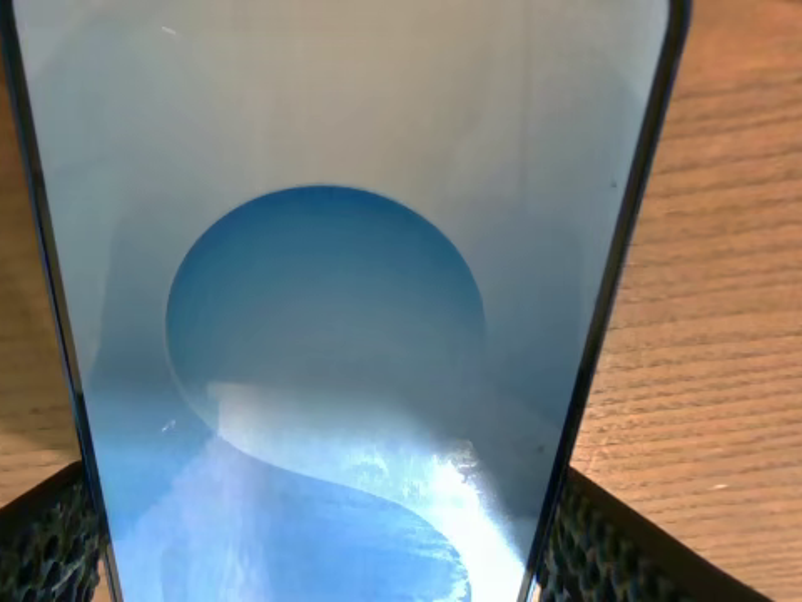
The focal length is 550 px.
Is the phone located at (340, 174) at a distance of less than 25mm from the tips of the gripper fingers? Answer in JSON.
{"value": false}
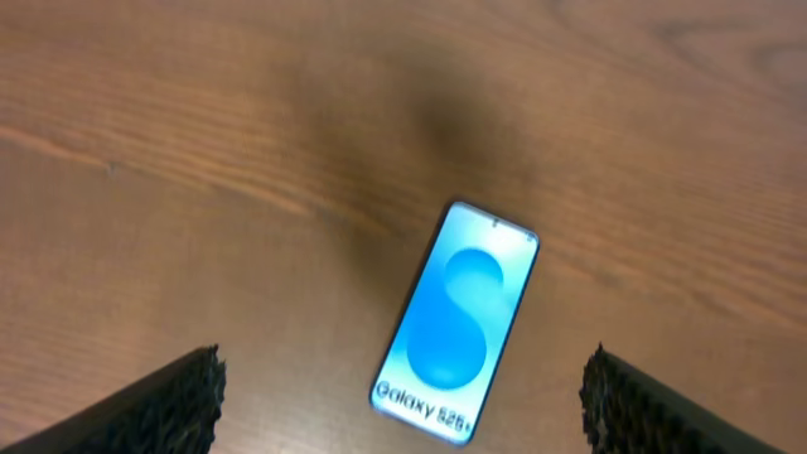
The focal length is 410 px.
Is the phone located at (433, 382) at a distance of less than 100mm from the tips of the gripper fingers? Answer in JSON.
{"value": false}
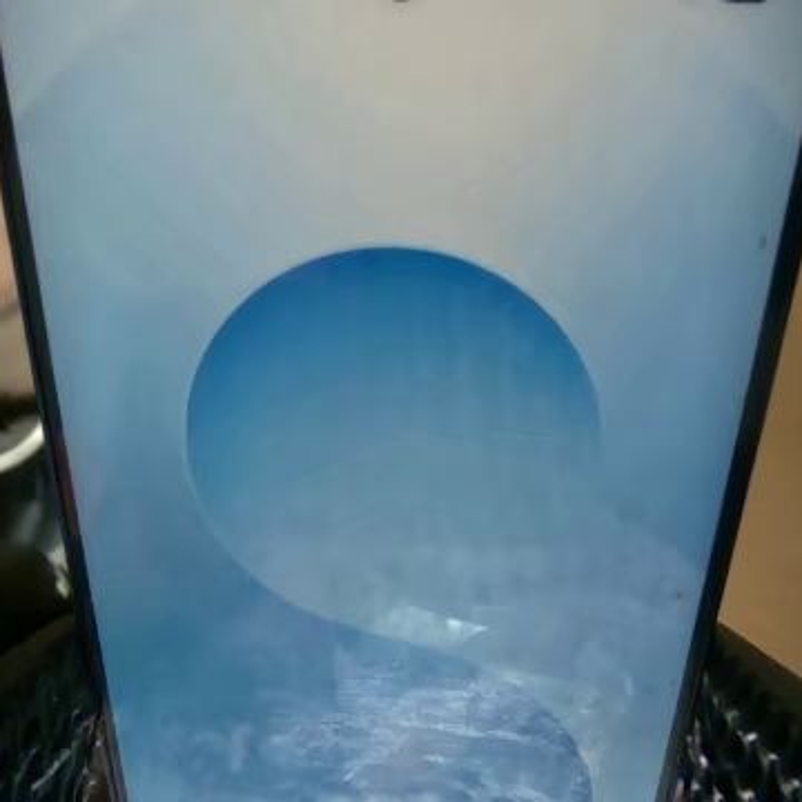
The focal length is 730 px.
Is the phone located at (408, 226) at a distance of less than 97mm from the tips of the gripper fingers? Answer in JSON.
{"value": true}
